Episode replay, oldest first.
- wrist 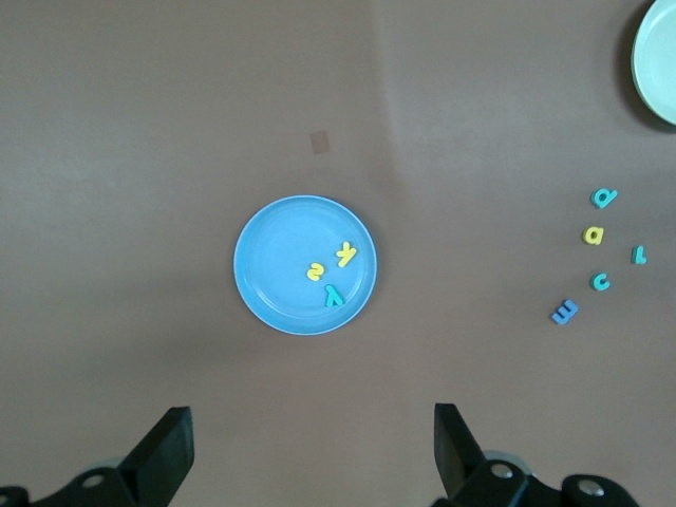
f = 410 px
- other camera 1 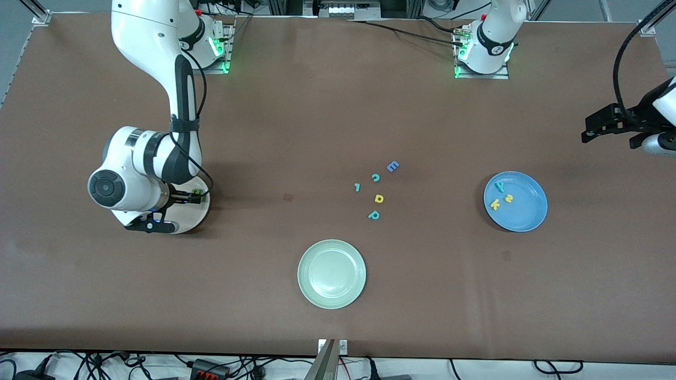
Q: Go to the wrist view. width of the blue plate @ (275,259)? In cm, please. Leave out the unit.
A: 20.0
